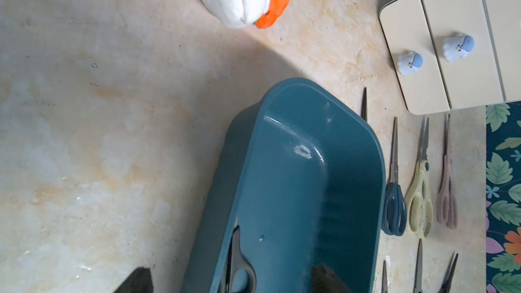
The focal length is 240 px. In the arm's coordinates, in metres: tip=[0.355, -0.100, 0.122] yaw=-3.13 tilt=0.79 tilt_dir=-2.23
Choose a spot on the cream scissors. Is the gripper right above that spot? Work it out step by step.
Cream scissors: pixel (421, 170)
Going straight down, the gripper lands at: (163, 227)
Gap right in the picture ≈ 0.425 m
Gap up in the picture ≈ 0.043 m
Picture right, in the arm's axes = (cos(yaw), sin(yaw)) = (cos(-3.13), sin(-3.13)) = (-1.000, -0.012)
Picture up, in the arm's axes = (-sin(yaw), cos(yaw)) = (0.012, -1.000)
Move = gap right × picture right + gap up × picture up = 0.425 × (-1.000, -0.012) + 0.043 × (0.012, -1.000) = (-0.424, -0.048) m
New position = tip + move = (0.355, -0.100) + (-0.424, -0.048) = (-0.069, -0.148) m
Distance to move = √((-0.424)² + (-0.048)²) = 0.427 m
Lined up (within 0.02 m)? 0.427 ≥ 0.02, so no
